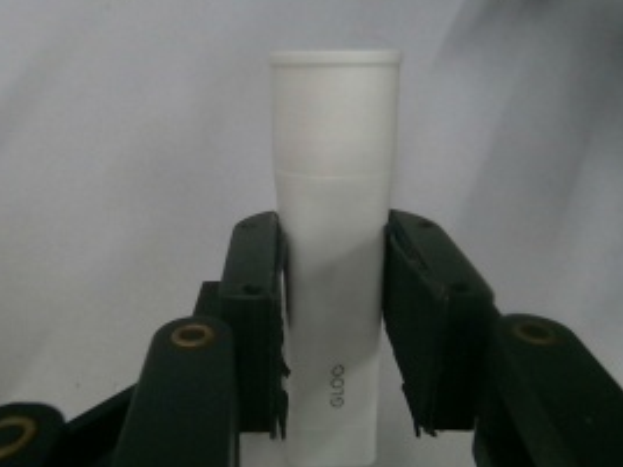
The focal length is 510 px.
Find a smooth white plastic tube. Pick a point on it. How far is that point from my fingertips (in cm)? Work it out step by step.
Where the fingertips would meet: pixel (322, 259), depth ≈ 11.4 cm
Smooth white plastic tube: pixel (335, 87), depth ≈ 8.4 cm
Forward = object depth - fingertip depth = 8.4 - 11.4 = -3.0 cm
Right of the fingertips ≈ 0.0 cm
Down from the fingertips ≈ -3.0 cm
Total distance = √(forward² + right² + down²) = √((-3.0)² + 0.0² + (-3.0)²) = 4.2 cm
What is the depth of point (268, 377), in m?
0.07
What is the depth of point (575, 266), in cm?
14.8
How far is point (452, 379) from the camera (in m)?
0.07
